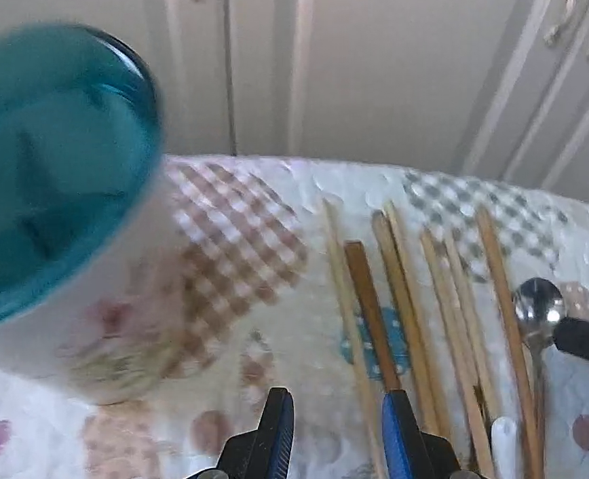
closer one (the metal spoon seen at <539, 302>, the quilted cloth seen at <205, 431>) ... The quilted cloth
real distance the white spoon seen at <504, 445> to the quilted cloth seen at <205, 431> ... 0.144m
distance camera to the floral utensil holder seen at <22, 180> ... 0.145m
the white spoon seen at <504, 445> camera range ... 0.161m
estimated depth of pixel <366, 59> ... 0.511m
